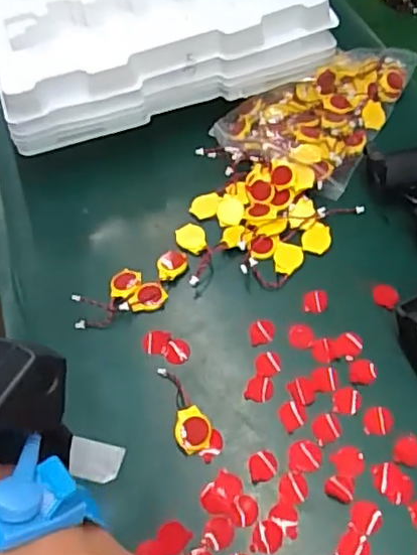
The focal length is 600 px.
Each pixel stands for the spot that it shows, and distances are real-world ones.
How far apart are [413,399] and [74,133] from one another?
0.294 m

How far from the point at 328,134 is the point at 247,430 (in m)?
0.229

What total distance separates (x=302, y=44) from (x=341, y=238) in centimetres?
15.2

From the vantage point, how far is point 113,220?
442 mm

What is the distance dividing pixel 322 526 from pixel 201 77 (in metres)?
0.311

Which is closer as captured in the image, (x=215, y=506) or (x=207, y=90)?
(x=215, y=506)

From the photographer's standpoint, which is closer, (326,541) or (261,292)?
(326,541)

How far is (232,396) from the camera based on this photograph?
1.176ft

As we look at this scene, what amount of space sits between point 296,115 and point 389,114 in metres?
0.079

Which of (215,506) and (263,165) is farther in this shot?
(263,165)

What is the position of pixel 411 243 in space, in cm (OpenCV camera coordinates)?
(14.2, -2.4, 40.8)

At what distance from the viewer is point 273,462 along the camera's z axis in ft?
1.097

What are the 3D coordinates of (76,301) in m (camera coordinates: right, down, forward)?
(-0.082, 0.014, 0.388)

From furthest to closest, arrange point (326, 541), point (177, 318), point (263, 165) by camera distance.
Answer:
1. point (263, 165)
2. point (177, 318)
3. point (326, 541)

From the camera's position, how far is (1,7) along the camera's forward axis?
476 millimetres

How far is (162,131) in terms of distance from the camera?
1.491ft

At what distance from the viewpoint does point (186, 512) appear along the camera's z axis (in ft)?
1.077

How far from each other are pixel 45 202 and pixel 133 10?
175 mm

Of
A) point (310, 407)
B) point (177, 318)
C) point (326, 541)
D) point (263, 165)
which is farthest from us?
point (263, 165)

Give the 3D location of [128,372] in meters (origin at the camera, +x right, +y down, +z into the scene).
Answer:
(-0.047, 0.056, 0.372)

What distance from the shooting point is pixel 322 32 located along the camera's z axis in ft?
1.419

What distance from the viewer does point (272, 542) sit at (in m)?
0.314

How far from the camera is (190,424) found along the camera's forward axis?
345 millimetres
